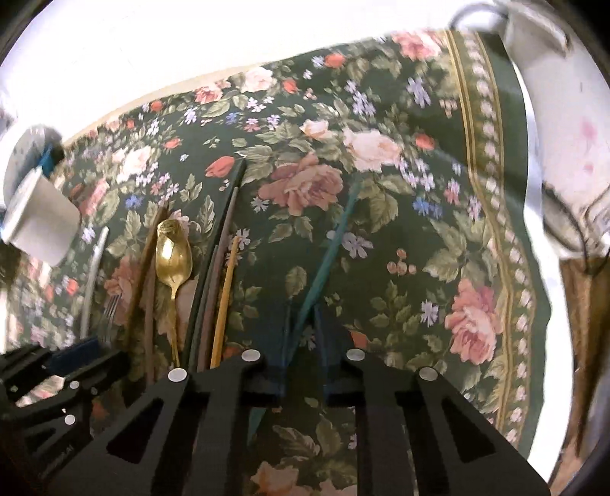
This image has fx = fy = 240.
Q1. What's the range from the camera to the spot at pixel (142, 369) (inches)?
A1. 4.9 inches, roughly.

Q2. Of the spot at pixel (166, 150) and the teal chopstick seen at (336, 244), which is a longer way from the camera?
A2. That's the spot at pixel (166, 150).

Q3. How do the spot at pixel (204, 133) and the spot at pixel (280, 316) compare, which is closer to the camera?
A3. The spot at pixel (280, 316) is the nearer one.

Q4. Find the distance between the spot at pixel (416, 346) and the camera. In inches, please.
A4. Depth: 4.6 inches.

